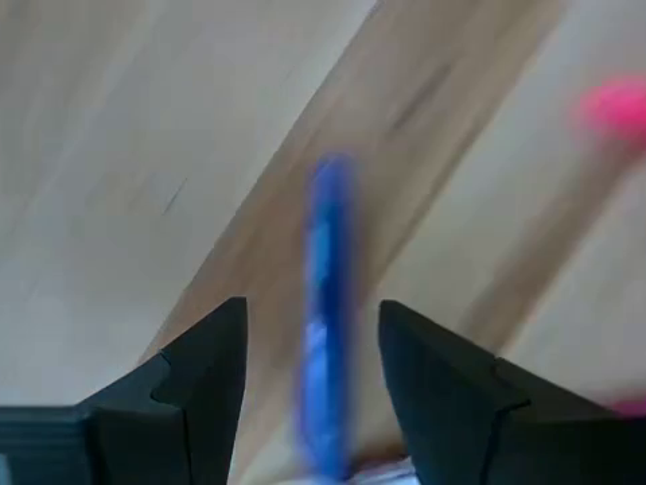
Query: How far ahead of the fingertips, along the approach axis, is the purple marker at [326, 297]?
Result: 0.009 m
